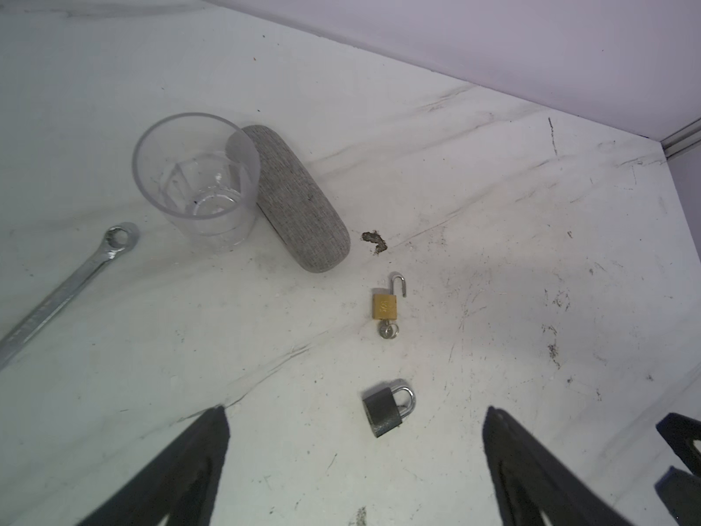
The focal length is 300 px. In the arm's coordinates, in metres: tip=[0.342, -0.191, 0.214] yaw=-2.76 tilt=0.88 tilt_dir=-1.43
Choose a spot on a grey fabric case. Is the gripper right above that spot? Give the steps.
Grey fabric case: pixel (301, 200)
Where the gripper would land: (297, 401)
Error right in the picture: about -0.012 m
Error up in the picture: about 0.168 m
Picture right, in the arm's axes = (cos(yaw), sin(yaw)) = (cos(-2.76), sin(-2.76)) = (-0.928, -0.372)
Picture up, in the arm's axes = (-sin(yaw), cos(yaw)) = (0.372, -0.928)
Move = error right * picture right + error up * picture up = -0.012 * (-0.928, -0.372) + 0.168 * (0.372, -0.928) = (0.074, -0.151) m
New position = tip + move = (0.342, -0.191) + (0.074, -0.151) = (0.416, -0.342) m
Length of the move = sqrt(0.074^2 + (-0.151)^2) = 0.168 m
Lined up (within 0.02 m)? 0.168 >= 0.02, so no
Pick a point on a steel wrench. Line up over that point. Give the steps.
Steel wrench: pixel (37, 314)
Where the gripper would land: (297, 401)
Error right in the picture: about -0.208 m
Error up in the picture: about 0.062 m
Picture right, in the arm's axes = (cos(yaw), sin(yaw)) = (cos(-2.76), sin(-2.76)) = (-0.928, -0.372)
Picture up, in the arm's axes = (-sin(yaw), cos(yaw)) = (0.372, -0.928)
Move = error right * picture right + error up * picture up = -0.208 * (-0.928, -0.372) + 0.062 * (0.372, -0.928) = (0.216, 0.020) m
New position = tip + move = (0.342, -0.191) + (0.216, 0.020) = (0.558, -0.171) m
Length of the move = sqrt(0.216^2 + 0.020^2) = 0.217 m
Already lined up (within 0.02 m)? 0.217 >= 0.02, so no
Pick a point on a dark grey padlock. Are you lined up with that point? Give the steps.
Dark grey padlock: pixel (386, 408)
Where the gripper would land: (297, 401)
Error right in the picture: about 0.080 m
Error up in the picture: about -0.006 m
Picture right, in the arm's axes = (cos(yaw), sin(yaw)) = (cos(-2.76), sin(-2.76)) = (-0.928, -0.372)
Picture up, in the arm's axes = (-sin(yaw), cos(yaw)) = (0.372, -0.928)
Move = error right * picture right + error up * picture up = 0.080 * (-0.928, -0.372) + (-0.006) * (0.372, -0.928) = (-0.076, -0.024) m
New position = tip + move = (0.342, -0.191) + (-0.076, -0.024) = (0.266, -0.215) m
Length of the move = sqrt((-0.076)^2 + (-0.024)^2) = 0.080 m
Lined up (within 0.02 m)? 0.080 >= 0.02, so no
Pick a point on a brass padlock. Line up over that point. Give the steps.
Brass padlock: pixel (386, 306)
Where the gripper would land: (297, 401)
Error right in the picture: about 0.083 m
Error up in the picture: about 0.083 m
Picture right, in the arm's axes = (cos(yaw), sin(yaw)) = (cos(-2.76), sin(-2.76)) = (-0.928, -0.372)
Picture up, in the arm's axes = (-sin(yaw), cos(yaw)) = (0.372, -0.928)
Move = error right * picture right + error up * picture up = 0.083 * (-0.928, -0.372) + 0.083 * (0.372, -0.928) = (-0.046, -0.108) m
New position = tip + move = (0.342, -0.191) + (-0.046, -0.108) = (0.296, -0.299) m
Length of the move = sqrt((-0.046)^2 + (-0.108)^2) = 0.117 m
Already lined up (within 0.02 m)? 0.117 >= 0.02, so no
